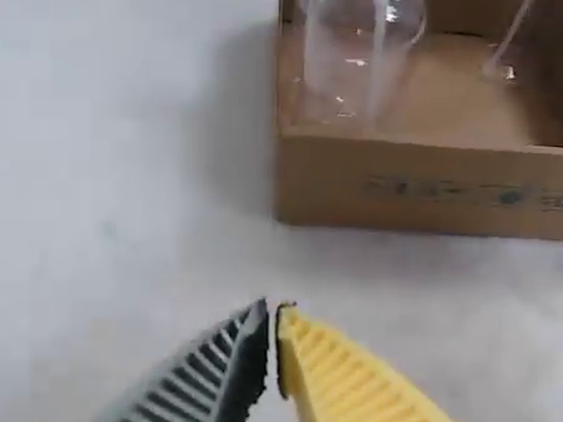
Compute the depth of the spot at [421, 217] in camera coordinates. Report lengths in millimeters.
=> It's roughly 241 mm from the lens.
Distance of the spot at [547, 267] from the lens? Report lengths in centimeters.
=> That's 23.4 cm.
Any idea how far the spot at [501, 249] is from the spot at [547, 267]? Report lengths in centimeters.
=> Roughly 2.0 cm in a straight line.
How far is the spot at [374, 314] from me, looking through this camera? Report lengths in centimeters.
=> The spot at [374, 314] sits about 21.5 cm away.
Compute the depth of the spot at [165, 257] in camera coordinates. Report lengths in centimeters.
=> 22.7 cm or so.
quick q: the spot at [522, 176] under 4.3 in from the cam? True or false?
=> false
